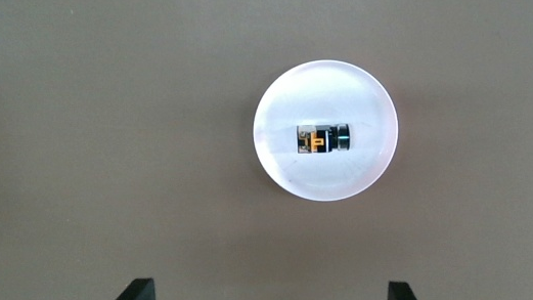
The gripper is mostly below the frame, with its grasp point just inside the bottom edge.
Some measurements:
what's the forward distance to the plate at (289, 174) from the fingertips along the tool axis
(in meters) The approach-axis offset between the TCP and the plate at (289, 174) is 0.375 m.
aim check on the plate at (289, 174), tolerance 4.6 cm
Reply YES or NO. YES
